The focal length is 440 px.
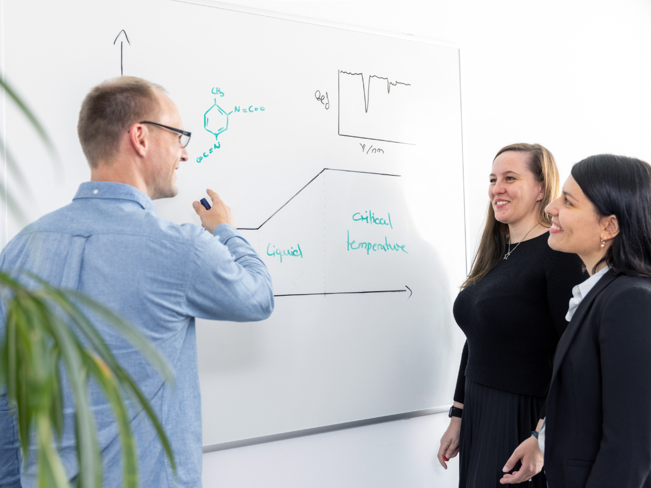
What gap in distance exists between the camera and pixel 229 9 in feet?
4.09

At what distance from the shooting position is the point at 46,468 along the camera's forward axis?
0.20 metres

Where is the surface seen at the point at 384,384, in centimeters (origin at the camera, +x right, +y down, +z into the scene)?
(20, 47, 147)

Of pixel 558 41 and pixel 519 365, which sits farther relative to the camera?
pixel 558 41

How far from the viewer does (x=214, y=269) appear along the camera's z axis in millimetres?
795

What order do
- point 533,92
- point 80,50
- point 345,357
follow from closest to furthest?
point 80,50
point 345,357
point 533,92

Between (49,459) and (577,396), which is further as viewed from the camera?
(577,396)

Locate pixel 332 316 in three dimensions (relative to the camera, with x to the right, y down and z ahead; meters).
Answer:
(0.02, 0.23, 1.38)

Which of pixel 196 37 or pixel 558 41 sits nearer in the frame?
pixel 196 37

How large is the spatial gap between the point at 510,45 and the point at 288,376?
153cm

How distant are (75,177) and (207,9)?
1.93 feet

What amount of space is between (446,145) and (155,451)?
4.33 ft

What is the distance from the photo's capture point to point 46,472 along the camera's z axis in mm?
203

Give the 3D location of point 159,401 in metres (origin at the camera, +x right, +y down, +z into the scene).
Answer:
(-0.30, 0.29, 0.80)

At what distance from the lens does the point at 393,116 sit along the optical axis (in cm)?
148

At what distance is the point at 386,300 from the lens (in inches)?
57.7

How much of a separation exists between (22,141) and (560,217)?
132cm

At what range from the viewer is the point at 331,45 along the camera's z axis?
1384 millimetres

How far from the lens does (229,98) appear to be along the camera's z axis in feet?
4.12

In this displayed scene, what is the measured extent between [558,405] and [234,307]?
73 cm

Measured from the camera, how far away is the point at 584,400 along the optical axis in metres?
0.91

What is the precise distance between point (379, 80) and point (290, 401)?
1073 mm

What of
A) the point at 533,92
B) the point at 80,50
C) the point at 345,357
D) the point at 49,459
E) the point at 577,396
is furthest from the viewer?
the point at 533,92
